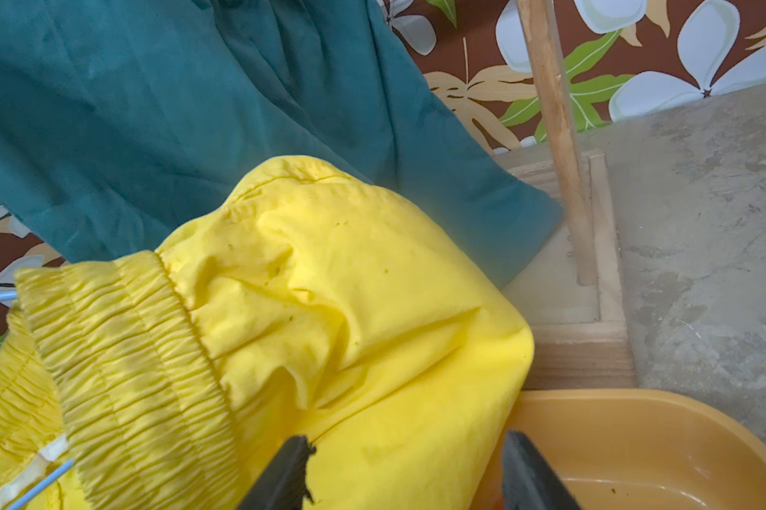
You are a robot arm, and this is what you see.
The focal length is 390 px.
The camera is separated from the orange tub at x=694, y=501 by 210 mm.
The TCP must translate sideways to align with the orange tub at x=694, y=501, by 155 mm to the right.
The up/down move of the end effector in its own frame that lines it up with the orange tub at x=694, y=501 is 126 mm down.
